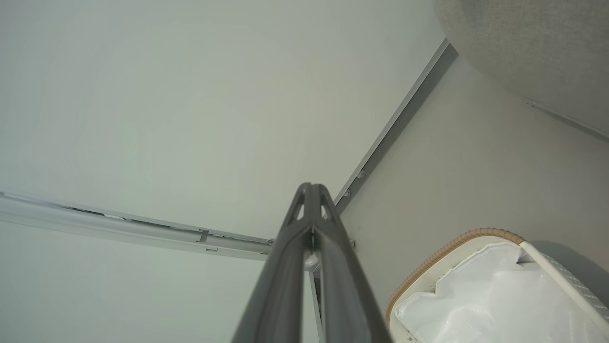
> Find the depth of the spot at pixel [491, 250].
32.1 centimetres
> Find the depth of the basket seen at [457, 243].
33.3 centimetres
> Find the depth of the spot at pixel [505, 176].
40.4 centimetres
